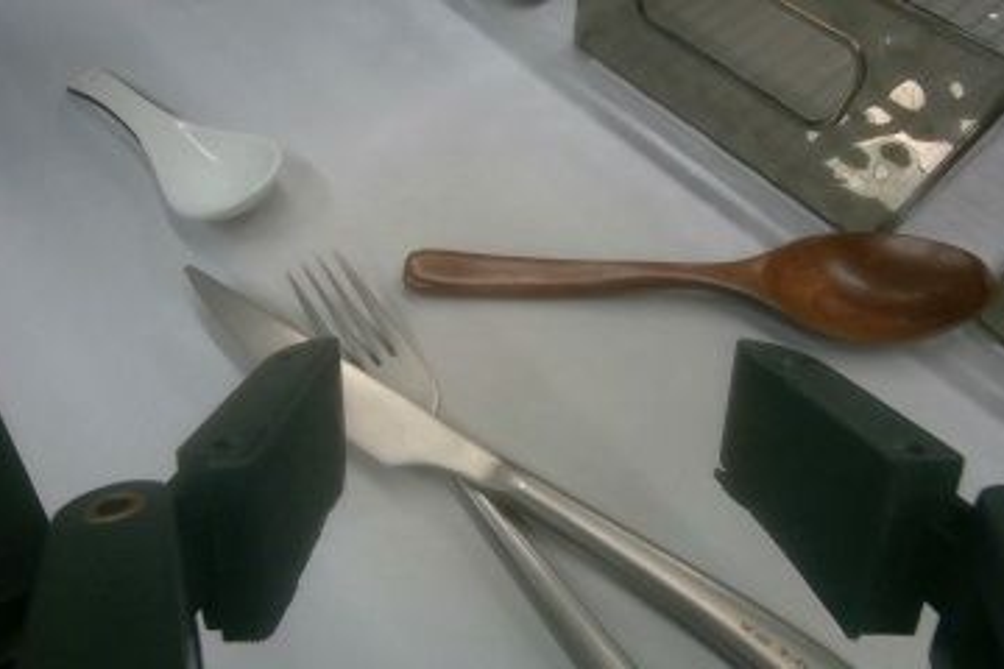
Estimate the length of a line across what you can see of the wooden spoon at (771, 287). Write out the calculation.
Actual size ≈ 18.0 cm
Edges: (408, 287), (994, 287)
Apparent size = 994 - 408 = 586 px
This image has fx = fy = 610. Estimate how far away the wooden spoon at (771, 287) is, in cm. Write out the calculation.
Distance = focal length * actual size / apparent size = 610 * 18.0 / 586 = 18.7 cm
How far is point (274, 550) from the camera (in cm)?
7.0
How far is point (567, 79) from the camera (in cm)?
25.5
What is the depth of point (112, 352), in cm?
20.5
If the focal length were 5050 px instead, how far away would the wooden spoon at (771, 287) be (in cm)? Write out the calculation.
Distance = focal length * actual size / apparent size = 5050 * 18.0 / 586 = 155.1 cm
